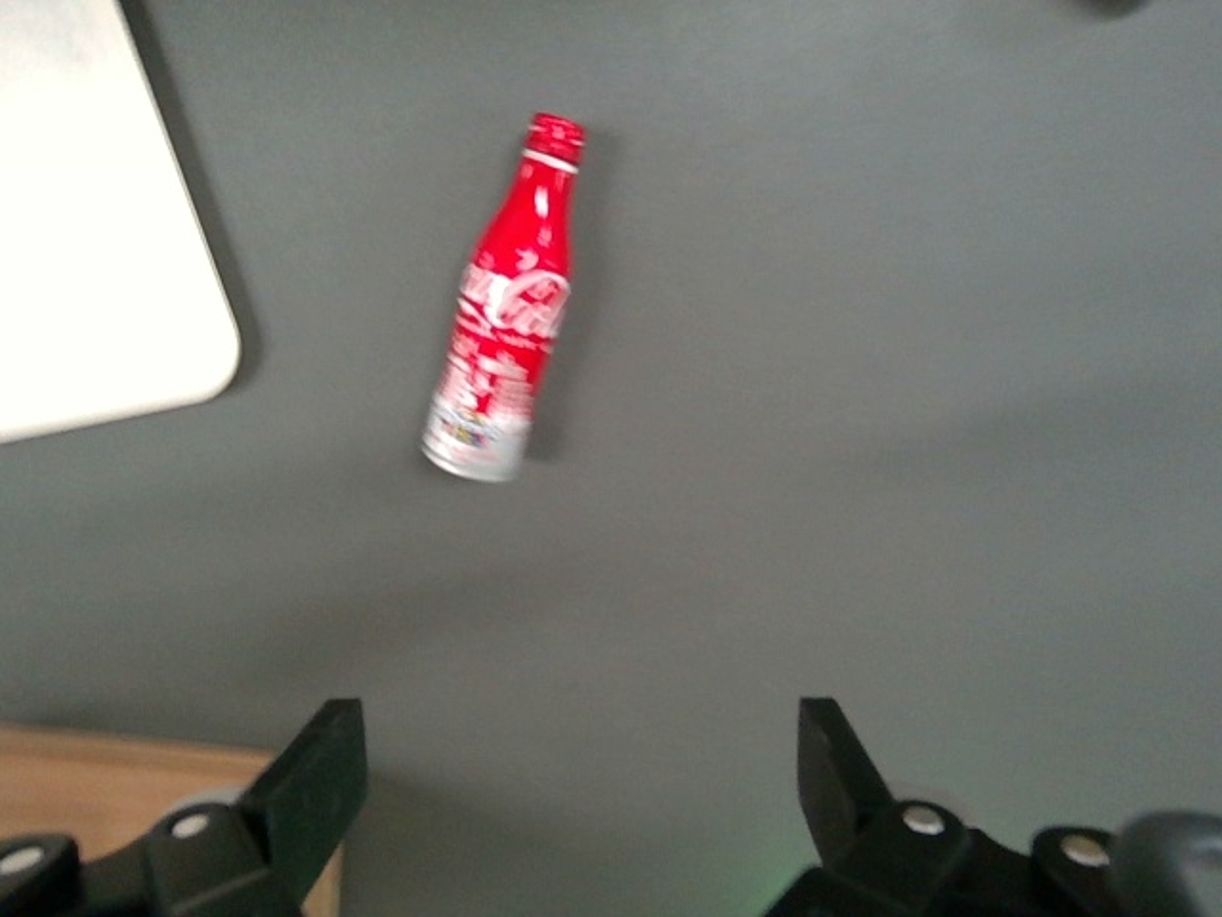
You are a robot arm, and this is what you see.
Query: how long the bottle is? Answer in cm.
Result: About 18.9 centimetres.
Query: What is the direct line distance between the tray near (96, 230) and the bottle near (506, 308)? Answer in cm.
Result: About 22.3 centimetres.
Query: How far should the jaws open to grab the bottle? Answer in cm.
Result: About 5.4 centimetres.
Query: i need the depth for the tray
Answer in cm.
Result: About 38.1 centimetres.
